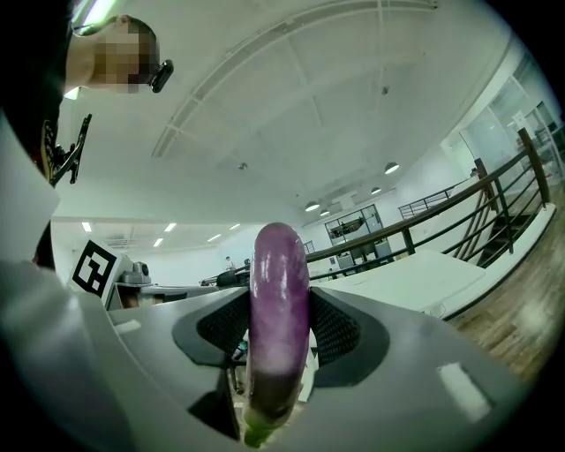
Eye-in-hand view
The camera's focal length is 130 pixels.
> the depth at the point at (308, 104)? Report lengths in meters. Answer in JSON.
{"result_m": 2.22}
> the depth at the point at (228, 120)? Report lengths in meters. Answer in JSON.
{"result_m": 2.03}
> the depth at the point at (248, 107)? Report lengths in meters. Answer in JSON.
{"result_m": 1.93}
